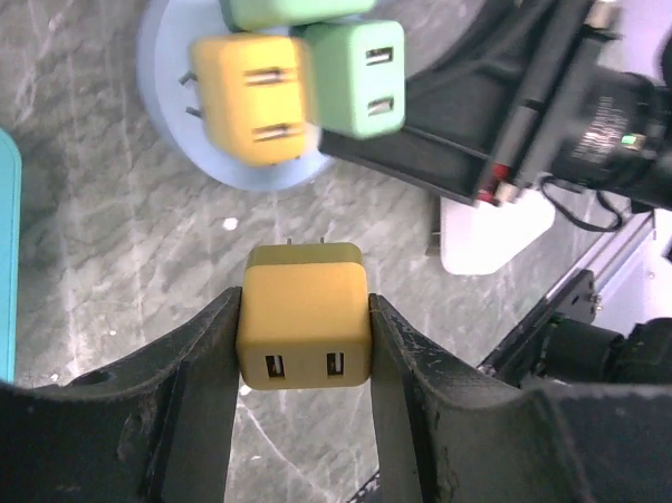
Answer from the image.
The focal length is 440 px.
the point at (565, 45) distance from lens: 7.1 in
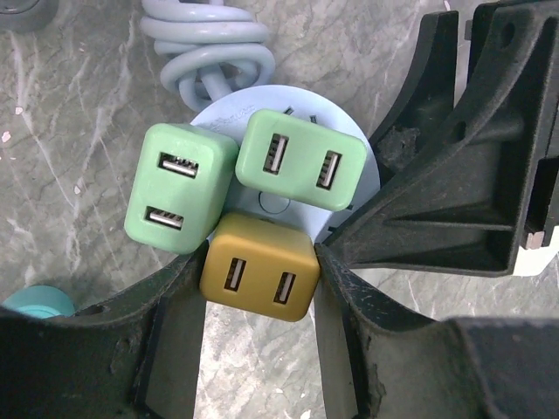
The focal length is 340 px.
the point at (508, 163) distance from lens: 4.9 in
